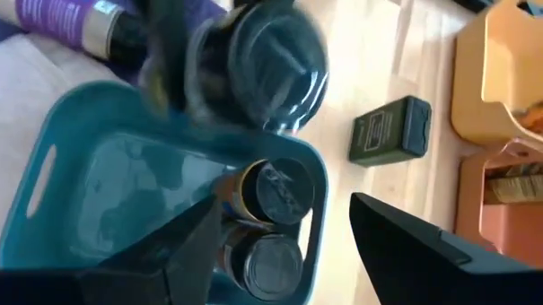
<question>Which way must the dark-lidded jar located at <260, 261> move to reach the teal plastic tray located at <139, 164>, left or right?
a: right
b: left</question>
<answer>b</answer>
<question>On the screen, to get to the dark-lidded jar, which vertical direction does the teal plastic tray located at <139, 164> need to take?
a: up
b: down</question>
<answer>b</answer>
<question>Would a 10 cm forward shift leave the gripper's fingertips short of the teal plastic tray located at <139, 164>?
a: No
b: Yes</question>
<answer>b</answer>
